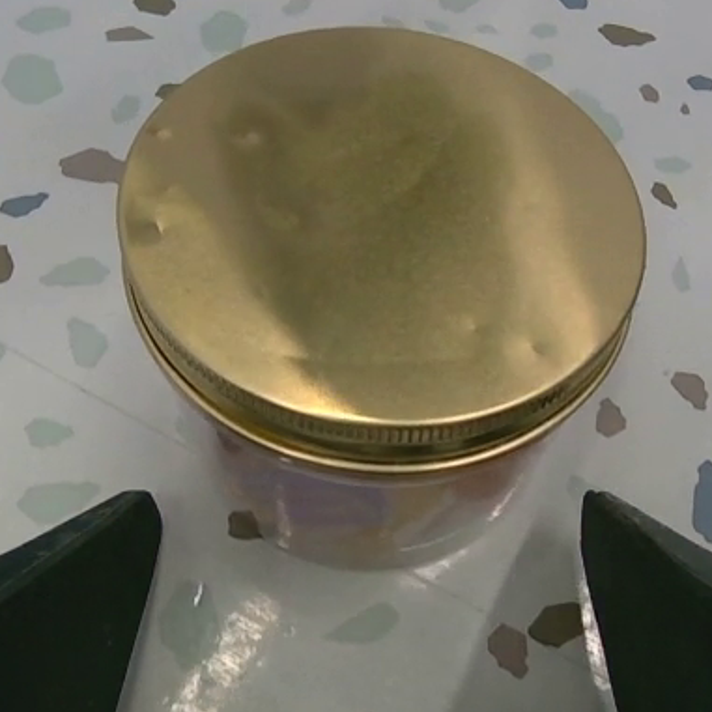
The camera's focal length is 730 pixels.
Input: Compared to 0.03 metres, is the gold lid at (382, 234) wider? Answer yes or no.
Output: Yes
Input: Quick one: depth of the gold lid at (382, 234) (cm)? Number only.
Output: 10.8
